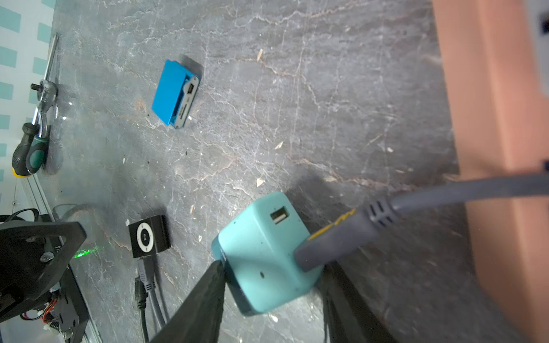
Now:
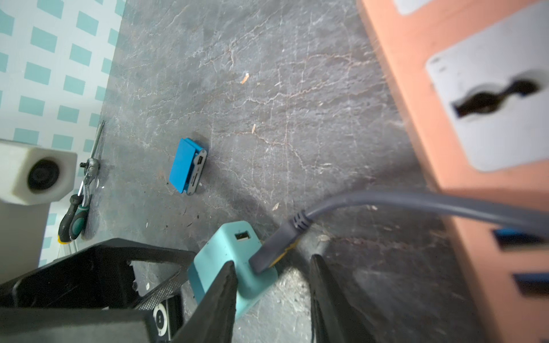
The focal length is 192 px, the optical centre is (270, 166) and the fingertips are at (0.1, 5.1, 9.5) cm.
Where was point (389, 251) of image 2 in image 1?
[397, 192]
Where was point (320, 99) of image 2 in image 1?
[347, 23]
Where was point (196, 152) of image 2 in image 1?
[187, 78]
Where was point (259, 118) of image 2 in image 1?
[268, 42]
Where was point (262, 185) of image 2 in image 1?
[264, 121]
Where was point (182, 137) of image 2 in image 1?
[167, 59]
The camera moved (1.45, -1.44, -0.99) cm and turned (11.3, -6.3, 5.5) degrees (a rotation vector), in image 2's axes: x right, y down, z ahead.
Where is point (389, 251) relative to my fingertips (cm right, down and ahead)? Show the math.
In image 1: (397, 192)
Lens distortion: small
Without the rotation = (397, 192) rotated by (-11.3, 6.3, -5.5) degrees = (441, 221)
Disparity in x = 441 - 389 = 52 px
Pixels from centre = 441 - 270 = 171 px
Depth = (focal length * move right - pixels from centre * move ahead) / disparity = (192 * 1.45 - 171 * (-0.99)) / 52 = (278.4 - (-169.29)) / 52 = 447.69 / 52 = 8.6 cm
Right of the camera ≈ 5.4 cm
Down from the camera ≈ 3.6 cm
From the fingertips = (right, down, depth) - fingertips = (5.4, 3.6, 8.6) - (0.1, 5.1, 9.5) = (5.3, -1.5, -0.9) cm
Between the fingers? no
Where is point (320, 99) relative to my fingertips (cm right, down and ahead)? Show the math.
In image 1: (347, 23)
Lens distortion: small
Without the rotation = (347, 23) rotated by (-11.3, 6.3, -5.5) degrees = (350, 63)
Disparity in y = 63 - 99 = -36 px
Pixels from centre = 63 - 166 = -103 px
Depth = (focal length * move down - pixels from centre * move ahead) / disparity = (192 * (-1.44) - (-103) * (-0.99)) / (-36) = (-276.48 - 101.97) / (-36) = -378.45 / (-36) = 10.5 cm
Right of the camera ≈ 2.7 cm
Down from the camera ≈ -3.4 cm
From the fingertips = (right, down, depth) - fingertips = (2.7, -3.4, 10.5) - (0.1, 5.1, 9.5) = (2.6, -8.5, 1.0) cm
Between the fingers? no
